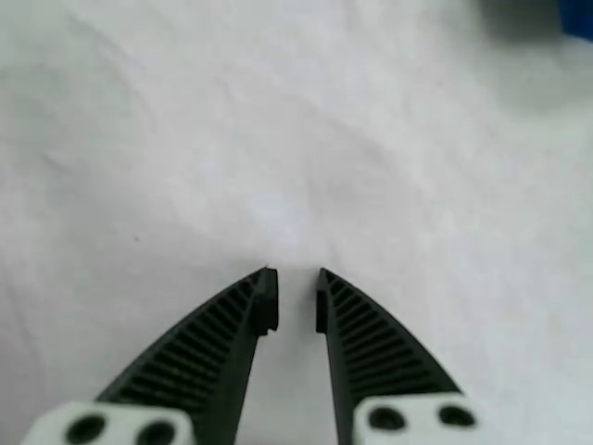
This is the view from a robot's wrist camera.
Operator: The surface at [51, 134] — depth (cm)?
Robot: 12.9 centimetres
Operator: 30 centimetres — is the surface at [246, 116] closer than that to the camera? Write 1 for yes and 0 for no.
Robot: 1
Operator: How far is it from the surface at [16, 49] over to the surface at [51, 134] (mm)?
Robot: 27 millimetres
